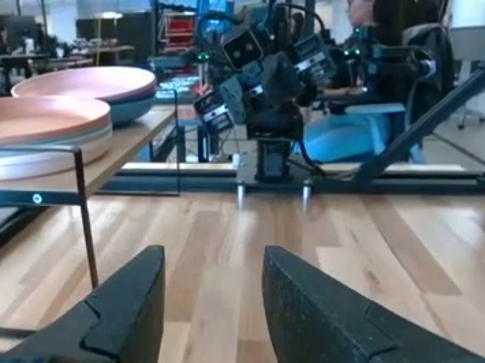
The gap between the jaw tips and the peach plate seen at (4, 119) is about 442 mm.
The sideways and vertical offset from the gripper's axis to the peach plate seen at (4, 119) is 205 mm to the left and 39 mm down.
